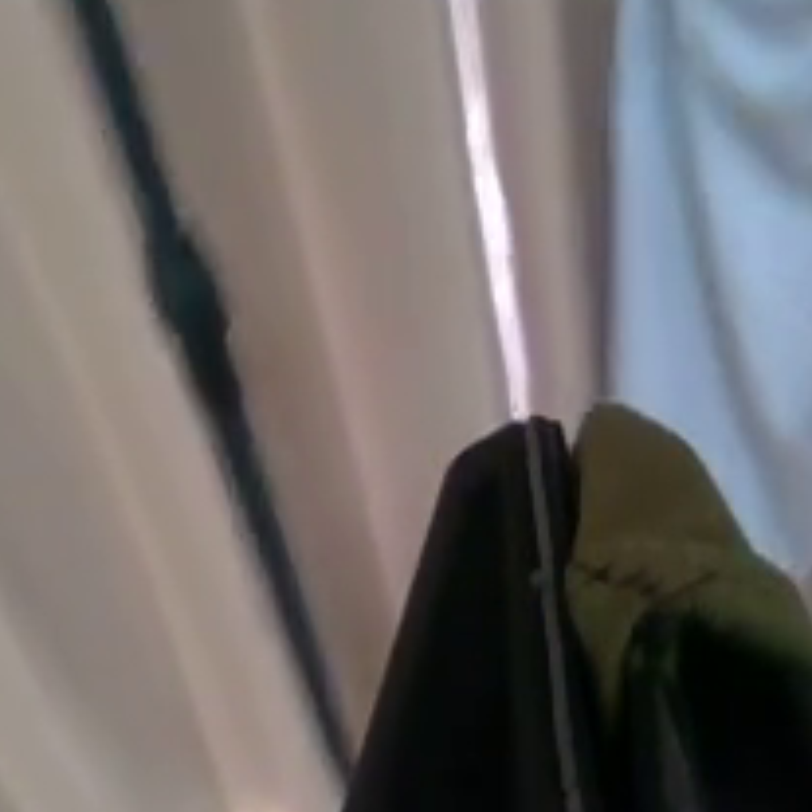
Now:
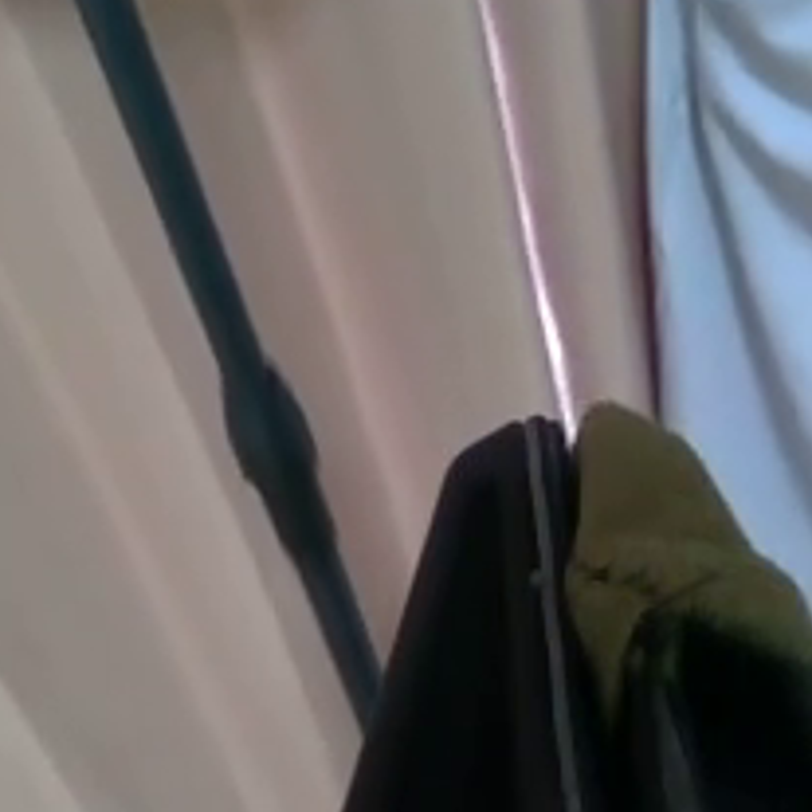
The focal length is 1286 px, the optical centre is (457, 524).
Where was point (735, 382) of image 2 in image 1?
[671, 297]
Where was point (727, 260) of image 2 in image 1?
[671, 177]
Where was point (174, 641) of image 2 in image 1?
[120, 486]
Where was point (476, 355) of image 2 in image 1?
[425, 242]
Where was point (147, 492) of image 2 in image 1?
[99, 339]
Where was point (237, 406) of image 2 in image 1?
[156, 259]
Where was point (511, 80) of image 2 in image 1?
out of view
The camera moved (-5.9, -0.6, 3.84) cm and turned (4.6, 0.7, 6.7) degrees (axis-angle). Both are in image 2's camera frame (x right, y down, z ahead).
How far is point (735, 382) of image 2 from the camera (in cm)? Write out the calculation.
In image 1: (671, 297)
Lens distortion: small
Without the rotation = (671, 297) rotated by (-4.6, -0.7, -6.7) degrees = (631, 380)
Parallax in x = 631 − 735 = -104 px
Pixels from centre = 631 − 457 = 174 px
Depth = (focal length × move right − pixels from centre × move ahead) ÷ parallax = (1286 × (-5.9) − 174 × 3.84) ÷ (-104) = (-7587.4 − 668.16) ÷ (-104) = -8255.56 ÷ (-104) = 79.4 cm
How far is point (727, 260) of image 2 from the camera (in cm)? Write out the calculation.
In image 1: (671, 177)
Lens distortion: small
Without the rotation = (671, 177) rotated by (-4.6, -0.7, -6.7) degrees = (616, 265)
Parallax in x = 616 − 727 = -111 px
Pixels from centre = 616 − 457 = 159 px
Depth = (focal length × move right − pixels from centre × move ahead) ÷ parallax = (1286 × (-5.9) − 159 × 3.84) ÷ (-111) = (-7587.4 − 610.56) ÷ (-111) = -8197.96 ÷ (-111) = 73.9 cm
